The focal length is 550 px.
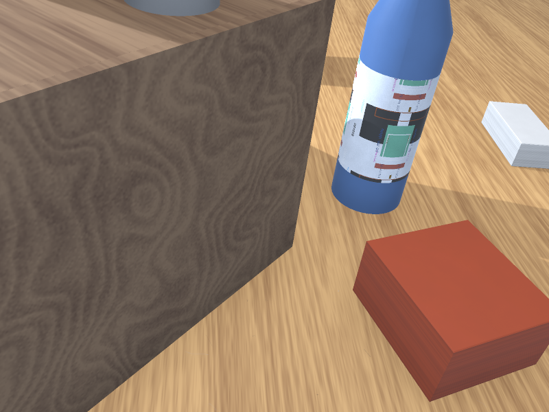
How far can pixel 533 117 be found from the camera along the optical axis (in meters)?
0.715

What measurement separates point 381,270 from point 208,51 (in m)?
0.223

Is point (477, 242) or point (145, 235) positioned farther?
point (477, 242)

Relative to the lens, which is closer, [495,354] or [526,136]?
[495,354]

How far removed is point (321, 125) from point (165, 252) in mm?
402

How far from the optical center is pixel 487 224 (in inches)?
22.65

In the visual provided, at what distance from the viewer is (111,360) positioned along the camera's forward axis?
1.171ft

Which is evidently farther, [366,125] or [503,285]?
[366,125]

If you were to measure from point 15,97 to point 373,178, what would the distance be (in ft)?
1.251

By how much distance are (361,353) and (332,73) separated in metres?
0.521

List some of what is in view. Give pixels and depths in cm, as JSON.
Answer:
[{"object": "box", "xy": [452, 307], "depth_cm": 39.3}]

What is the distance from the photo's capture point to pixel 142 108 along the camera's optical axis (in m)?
0.275

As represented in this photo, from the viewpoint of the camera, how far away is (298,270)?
490mm

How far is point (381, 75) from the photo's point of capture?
1.577 feet

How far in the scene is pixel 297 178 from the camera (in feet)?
1.496

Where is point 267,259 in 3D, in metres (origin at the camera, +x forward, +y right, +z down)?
(0.481, -0.006, 0.047)

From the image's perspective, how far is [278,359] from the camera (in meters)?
0.412

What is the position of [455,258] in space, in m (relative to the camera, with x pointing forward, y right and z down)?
(0.436, 0.144, 0.042)
